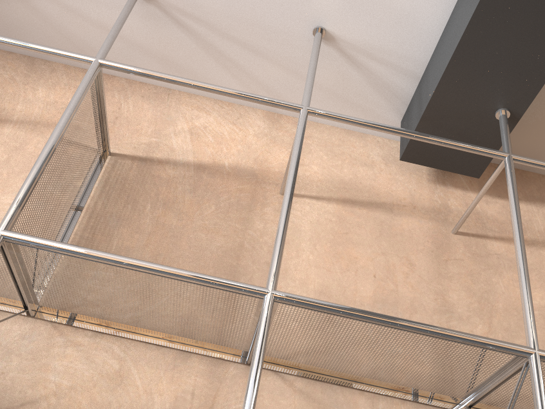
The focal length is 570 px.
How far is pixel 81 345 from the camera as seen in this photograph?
142cm

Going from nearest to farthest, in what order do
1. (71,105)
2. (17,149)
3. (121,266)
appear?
(121,266) → (71,105) → (17,149)

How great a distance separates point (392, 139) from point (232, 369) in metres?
1.03

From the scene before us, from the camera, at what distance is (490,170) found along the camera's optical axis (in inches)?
80.0

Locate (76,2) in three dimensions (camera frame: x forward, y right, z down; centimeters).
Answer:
(181, -62, -64)

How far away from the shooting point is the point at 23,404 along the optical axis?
1.32 meters

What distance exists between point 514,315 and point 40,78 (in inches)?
67.2

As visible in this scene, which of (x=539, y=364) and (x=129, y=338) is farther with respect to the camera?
(x=129, y=338)

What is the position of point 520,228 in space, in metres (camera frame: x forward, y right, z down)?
(1.38, 0.60, 0.06)

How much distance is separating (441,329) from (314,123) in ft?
3.39

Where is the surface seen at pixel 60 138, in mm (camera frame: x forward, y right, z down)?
(1341, -499, -154)

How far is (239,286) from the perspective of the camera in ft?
3.82

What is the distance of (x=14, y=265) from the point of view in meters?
1.24

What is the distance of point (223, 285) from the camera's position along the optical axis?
1163 mm

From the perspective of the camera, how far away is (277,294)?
1.17 metres

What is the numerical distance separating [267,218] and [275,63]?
0.52m

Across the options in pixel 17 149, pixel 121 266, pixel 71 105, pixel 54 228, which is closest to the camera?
pixel 121 266

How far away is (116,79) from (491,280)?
142 cm

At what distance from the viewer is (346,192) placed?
6.11 feet

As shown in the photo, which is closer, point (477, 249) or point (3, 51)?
point (477, 249)

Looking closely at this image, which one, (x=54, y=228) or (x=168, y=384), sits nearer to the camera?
(x=168, y=384)

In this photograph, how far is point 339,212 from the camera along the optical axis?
181cm

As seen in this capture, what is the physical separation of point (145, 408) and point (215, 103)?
3.54ft
